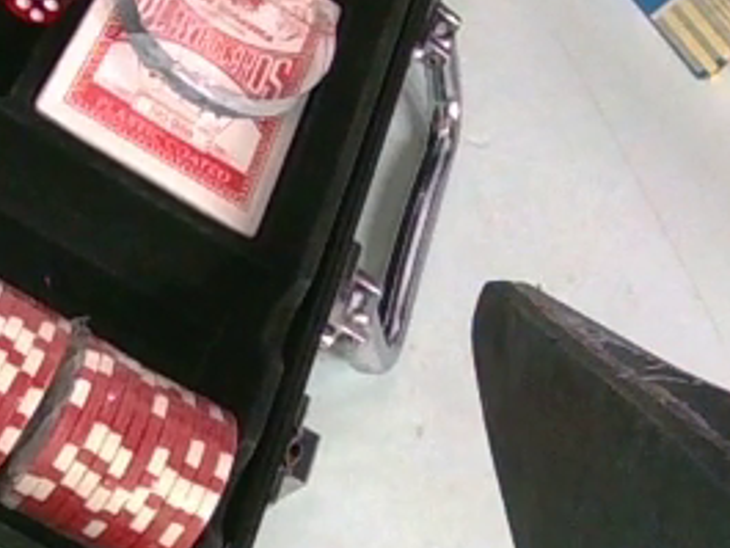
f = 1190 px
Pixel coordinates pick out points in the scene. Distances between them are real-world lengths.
I want to know how far the spot at column 574, row 428 is from the spot at column 128, row 480. A rough figure will do. Roughly 0.13m.
Can you tell how far the spot at column 486, row 81 is from the camera? A rough figure will do. It's roughly 0.42m from the lens.
What's the depth of the spot at column 128, row 480 in this frame? A rough figure will do. About 0.24m from the camera.
